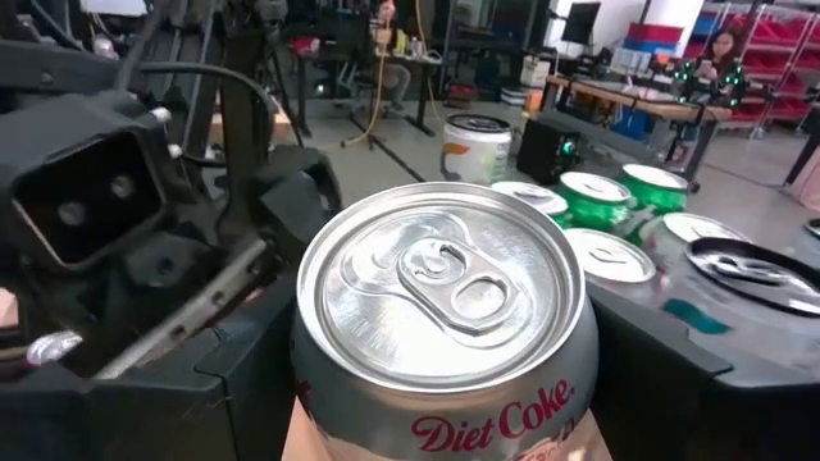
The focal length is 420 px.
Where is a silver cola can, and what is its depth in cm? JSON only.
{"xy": [445, 352], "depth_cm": 7.1}
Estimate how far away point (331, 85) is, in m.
4.119
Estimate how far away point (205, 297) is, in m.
0.168
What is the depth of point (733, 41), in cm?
322.4
